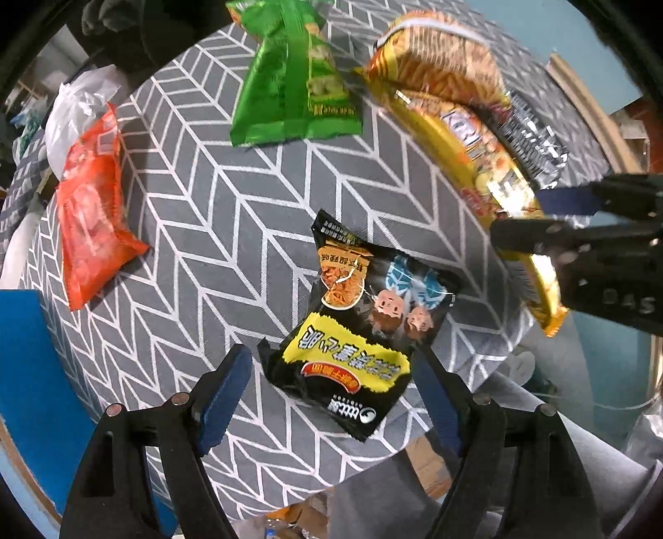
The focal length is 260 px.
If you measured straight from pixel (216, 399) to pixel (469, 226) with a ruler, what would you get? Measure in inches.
6.5 inches
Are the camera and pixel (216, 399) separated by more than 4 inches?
no
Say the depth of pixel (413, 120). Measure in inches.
5.2 inches
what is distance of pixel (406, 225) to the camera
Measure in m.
0.144 meters
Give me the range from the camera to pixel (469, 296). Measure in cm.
14.4 centimeters
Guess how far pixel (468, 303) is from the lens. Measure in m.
0.144 meters
